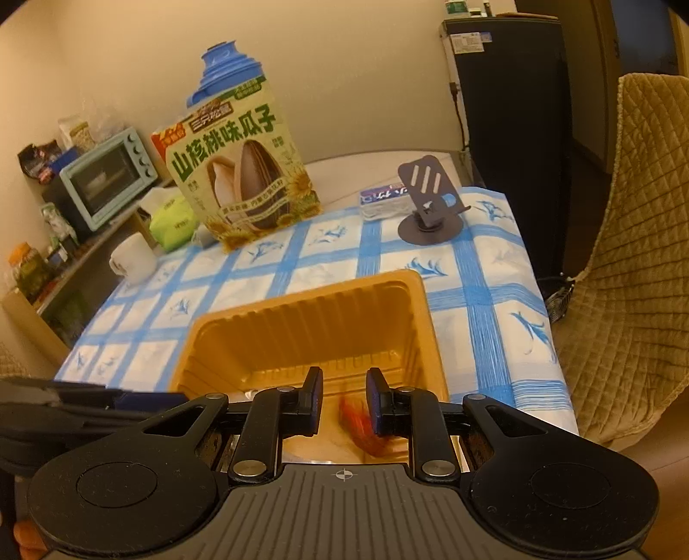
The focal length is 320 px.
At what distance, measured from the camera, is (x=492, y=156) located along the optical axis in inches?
27.90

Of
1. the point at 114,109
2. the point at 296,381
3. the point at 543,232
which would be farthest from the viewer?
the point at 114,109

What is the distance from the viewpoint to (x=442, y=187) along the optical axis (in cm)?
36.3

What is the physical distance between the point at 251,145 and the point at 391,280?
33.1 centimetres

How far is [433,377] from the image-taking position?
7.21 inches

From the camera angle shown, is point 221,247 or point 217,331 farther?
point 221,247

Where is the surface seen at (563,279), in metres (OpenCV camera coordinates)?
(0.449, -0.038, 0.549)

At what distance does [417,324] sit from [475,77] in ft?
2.30

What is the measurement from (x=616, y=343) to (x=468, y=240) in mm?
483

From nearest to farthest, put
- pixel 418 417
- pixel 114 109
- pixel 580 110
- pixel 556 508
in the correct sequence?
pixel 556 508 → pixel 418 417 → pixel 114 109 → pixel 580 110

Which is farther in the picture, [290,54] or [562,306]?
[290,54]

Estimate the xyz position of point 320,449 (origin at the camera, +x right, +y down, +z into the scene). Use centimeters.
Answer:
(-1.8, 12.0, 23.6)

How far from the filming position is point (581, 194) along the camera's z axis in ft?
5.27

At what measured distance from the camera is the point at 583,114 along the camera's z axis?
1727 millimetres

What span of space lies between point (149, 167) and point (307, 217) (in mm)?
1161

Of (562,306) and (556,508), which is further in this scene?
(562,306)

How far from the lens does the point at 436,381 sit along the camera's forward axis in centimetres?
18.1

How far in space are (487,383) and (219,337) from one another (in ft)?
0.81

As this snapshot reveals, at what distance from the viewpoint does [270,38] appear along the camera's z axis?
0.82 m

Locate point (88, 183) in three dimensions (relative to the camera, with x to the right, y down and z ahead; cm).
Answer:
(-102.3, -45.8, 93.4)

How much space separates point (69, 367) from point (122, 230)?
904 mm

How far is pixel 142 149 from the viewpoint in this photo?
1.15 m

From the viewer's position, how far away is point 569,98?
53.3 cm
